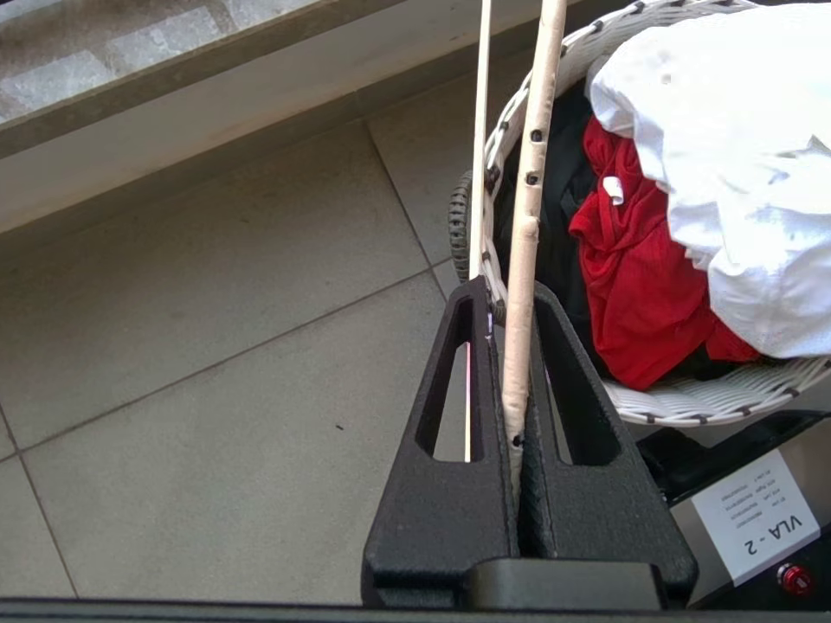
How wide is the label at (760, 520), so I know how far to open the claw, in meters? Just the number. 0.098
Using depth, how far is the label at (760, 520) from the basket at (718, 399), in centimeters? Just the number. 14.6
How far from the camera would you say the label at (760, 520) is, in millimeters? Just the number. 536
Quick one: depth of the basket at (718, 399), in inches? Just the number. 19.3
